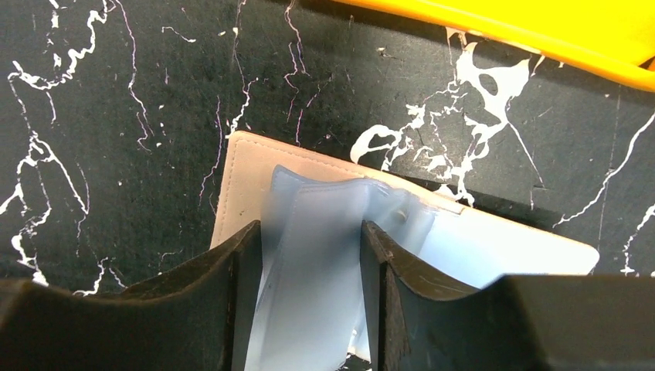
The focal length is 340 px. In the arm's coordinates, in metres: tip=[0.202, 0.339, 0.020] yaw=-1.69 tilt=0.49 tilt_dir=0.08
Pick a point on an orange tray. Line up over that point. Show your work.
Orange tray: pixel (594, 35)
Going straight down, the gripper lands at: (310, 228)
Gap right in the image ≈ 0.079 m
Gap up in the image ≈ 0.078 m
Image right, in the arm's axes = (cos(yaw), sin(yaw)) = (cos(-1.69), sin(-1.69)) = (-0.119, -0.993)
Image up, in the arm's axes = (-sin(yaw), cos(yaw)) = (0.993, -0.119)
Move = gap right × image right + gap up × image up = 0.079 × (-0.119, -0.993) + 0.078 × (0.993, -0.119) = (0.068, -0.088) m
Target = tip + move = (0.202, 0.339) + (0.068, -0.088) = (0.270, 0.251) m
Distance to move = √(0.068² + (-0.088)²) = 0.111 m
Lined up before moving (within 0.02 m)? 0.111 ≥ 0.02, so no
